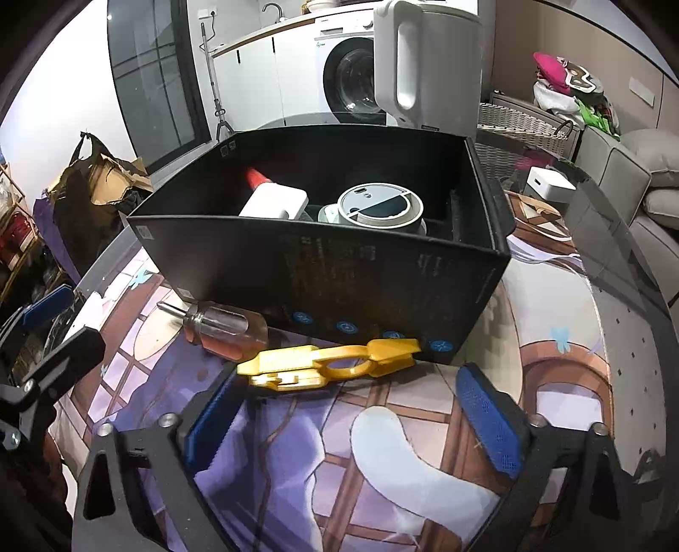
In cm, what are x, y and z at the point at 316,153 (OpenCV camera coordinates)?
(-2.6, -10.2, 16.8)

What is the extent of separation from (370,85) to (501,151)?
103.8cm

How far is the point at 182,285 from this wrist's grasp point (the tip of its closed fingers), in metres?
0.11

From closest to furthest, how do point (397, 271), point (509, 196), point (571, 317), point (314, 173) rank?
point (397, 271), point (571, 317), point (314, 173), point (509, 196)

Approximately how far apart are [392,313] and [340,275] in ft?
0.08

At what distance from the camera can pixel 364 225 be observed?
0.13 metres

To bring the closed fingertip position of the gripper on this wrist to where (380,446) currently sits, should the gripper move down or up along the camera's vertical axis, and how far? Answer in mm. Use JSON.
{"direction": "down", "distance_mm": 30}

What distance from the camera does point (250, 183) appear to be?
0.604ft

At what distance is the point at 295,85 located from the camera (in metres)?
1.15

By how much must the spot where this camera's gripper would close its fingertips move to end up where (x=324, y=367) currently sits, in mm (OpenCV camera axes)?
(-12, -6, -25)

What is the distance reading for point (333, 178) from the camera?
18.2 centimetres

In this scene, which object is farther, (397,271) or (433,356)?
(433,356)

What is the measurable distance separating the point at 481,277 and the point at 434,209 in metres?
0.12

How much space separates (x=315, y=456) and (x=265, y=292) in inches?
2.99

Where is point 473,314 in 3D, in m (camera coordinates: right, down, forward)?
(0.043, 0.007, 0.084)

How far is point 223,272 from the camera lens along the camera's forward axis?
10.7 centimetres

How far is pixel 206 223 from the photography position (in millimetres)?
85

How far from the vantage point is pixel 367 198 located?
148 mm

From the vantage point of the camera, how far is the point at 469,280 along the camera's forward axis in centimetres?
7.3

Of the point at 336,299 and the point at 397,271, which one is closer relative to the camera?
the point at 397,271

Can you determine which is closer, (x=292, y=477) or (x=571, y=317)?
(x=292, y=477)

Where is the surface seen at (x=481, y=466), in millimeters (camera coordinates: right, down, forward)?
(58, 77, 87)

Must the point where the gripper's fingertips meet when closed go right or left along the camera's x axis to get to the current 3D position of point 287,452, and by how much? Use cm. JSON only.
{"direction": "left", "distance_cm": 3.0}

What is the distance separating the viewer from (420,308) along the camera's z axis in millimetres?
90

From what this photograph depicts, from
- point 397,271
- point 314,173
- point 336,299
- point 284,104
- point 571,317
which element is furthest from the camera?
point 284,104

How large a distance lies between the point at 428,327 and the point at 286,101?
1756mm

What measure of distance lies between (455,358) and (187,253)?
0.14 metres
